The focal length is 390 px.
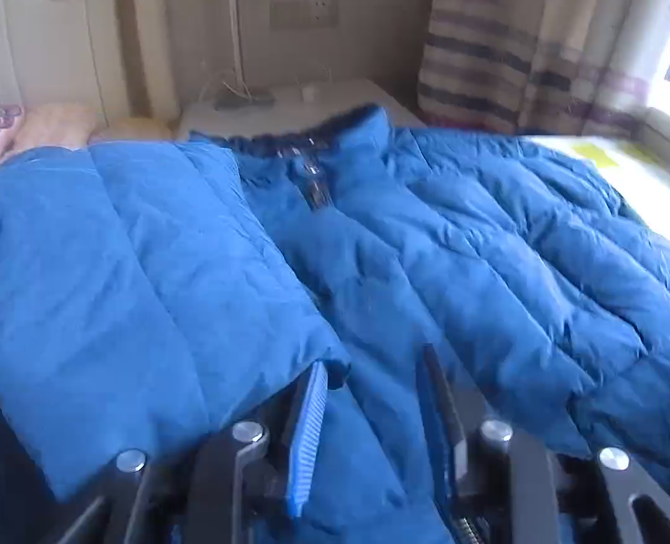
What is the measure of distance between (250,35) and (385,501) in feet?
3.357

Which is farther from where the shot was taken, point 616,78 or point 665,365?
point 616,78

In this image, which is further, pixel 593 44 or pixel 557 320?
pixel 593 44

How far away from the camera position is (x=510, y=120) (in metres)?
0.750

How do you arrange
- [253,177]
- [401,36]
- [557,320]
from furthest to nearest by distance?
[401,36], [253,177], [557,320]

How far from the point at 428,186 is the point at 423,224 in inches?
1.75

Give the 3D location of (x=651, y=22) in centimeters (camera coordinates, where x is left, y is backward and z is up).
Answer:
(-40.5, -30.8, 32.9)

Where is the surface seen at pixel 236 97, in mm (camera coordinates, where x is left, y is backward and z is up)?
(244, -866, 418)

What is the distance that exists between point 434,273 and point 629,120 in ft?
1.618

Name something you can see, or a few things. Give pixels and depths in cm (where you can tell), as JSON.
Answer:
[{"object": "jacket", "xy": [435, 250], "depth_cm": 21.8}, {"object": "folded-over sleeve", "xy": [116, 301]}]

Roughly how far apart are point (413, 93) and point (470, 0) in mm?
445

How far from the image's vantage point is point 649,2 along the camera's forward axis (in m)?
0.291

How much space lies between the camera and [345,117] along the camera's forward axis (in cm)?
38.4

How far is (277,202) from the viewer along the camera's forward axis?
11.15 inches

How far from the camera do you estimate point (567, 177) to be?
0.903 feet

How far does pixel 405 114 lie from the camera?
0.819m

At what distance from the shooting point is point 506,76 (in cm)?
70.9

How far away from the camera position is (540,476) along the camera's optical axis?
0.058 meters
